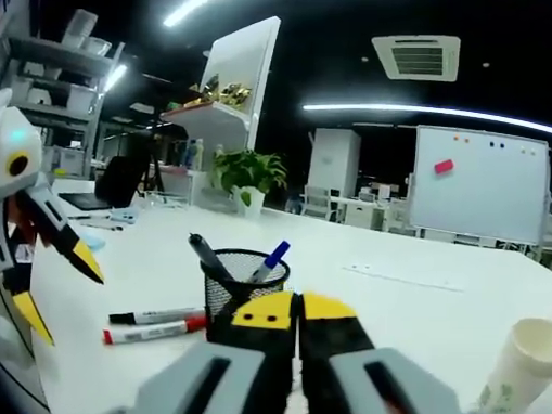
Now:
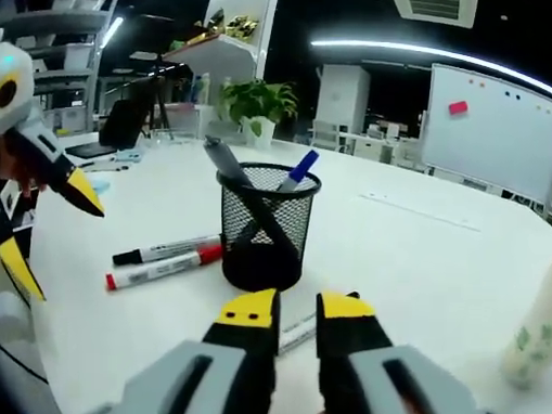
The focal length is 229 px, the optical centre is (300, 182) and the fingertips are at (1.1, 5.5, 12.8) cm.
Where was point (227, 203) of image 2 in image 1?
[209, 283]
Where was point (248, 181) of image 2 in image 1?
[227, 272]
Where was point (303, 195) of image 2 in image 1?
[273, 284]
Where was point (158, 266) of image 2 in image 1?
[150, 329]
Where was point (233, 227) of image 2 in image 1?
[216, 302]
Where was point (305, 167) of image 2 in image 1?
[278, 255]
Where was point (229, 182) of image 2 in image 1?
[210, 270]
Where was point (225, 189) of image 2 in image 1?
[206, 275]
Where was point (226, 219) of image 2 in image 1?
[208, 295]
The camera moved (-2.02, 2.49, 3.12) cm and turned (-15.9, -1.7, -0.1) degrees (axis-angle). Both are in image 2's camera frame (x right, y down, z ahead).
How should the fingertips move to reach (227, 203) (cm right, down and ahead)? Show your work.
In image 1: (209, 283)
Lens distortion: too large to triangulate
Estimated depth ≈ 16.9 cm
Right of the camera ≈ -5.6 cm
Down from the camera ≈ 1.6 cm
From the fingertips = (right, down, depth) - fingertips = (-5.6, 1.6, 16.9) - (1.1, 5.5, 12.8) = (-6.7, -3.9, 4.1) cm
Between the fingers? no
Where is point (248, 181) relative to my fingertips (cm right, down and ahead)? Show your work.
In image 1: (227, 272)
Lens distortion: too large to triangulate
Estimated depth ≈ 16.4 cm
Right of the camera = (x - centre x) × depth / focal length = (248 - 300) × 16.4 / 229 = -3.7 cm
Down from the camera = (y - centre y) × depth / focal length = (181 - 182) × 16.4 / 229 = -0.1 cm
From the fingertips = (right, down, depth) - fingertips = (-3.7, -0.1, 16.4) - (1.1, 5.5, 12.8) = (-4.8, -5.6, 3.6) cm
Between the fingers? no
